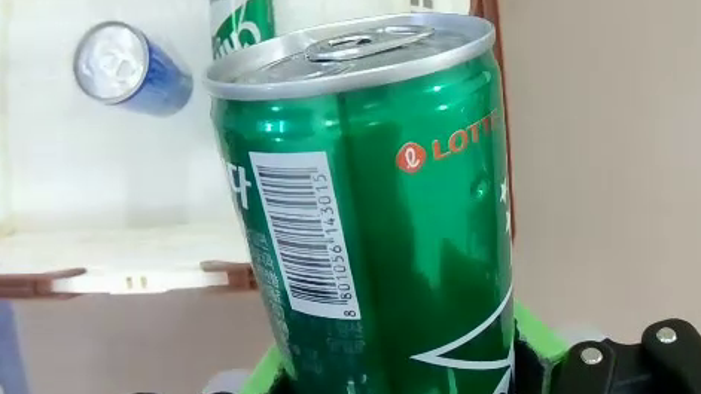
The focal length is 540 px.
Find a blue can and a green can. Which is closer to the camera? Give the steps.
Blue can: pixel (122, 69), depth ≈ 30.6 cm
Green can: pixel (360, 128), depth ≈ 7.9 cm
Comparison: 7.9 < 30.6
Closer: green can
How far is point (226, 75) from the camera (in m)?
0.094
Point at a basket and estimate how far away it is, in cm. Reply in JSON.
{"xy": [30, 188], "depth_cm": 41.8}
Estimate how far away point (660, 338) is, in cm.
9.8
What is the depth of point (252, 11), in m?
0.398
